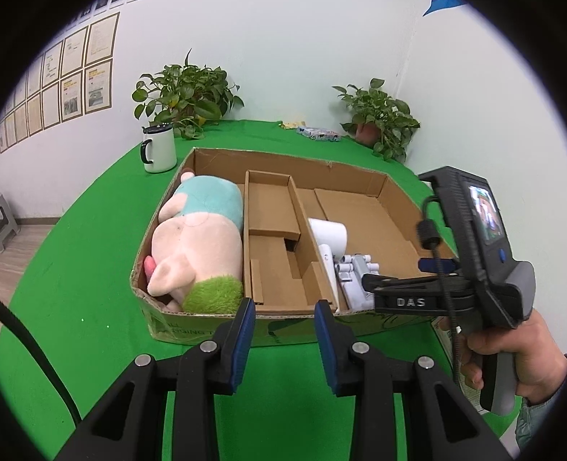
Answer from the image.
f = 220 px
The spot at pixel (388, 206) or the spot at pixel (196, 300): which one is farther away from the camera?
The spot at pixel (388, 206)
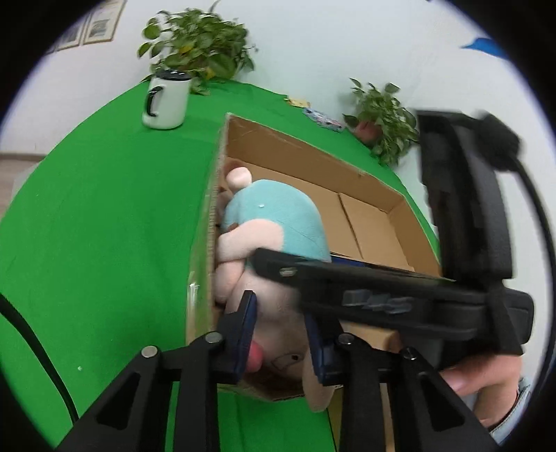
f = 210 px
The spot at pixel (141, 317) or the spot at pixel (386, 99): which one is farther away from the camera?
The spot at pixel (386, 99)
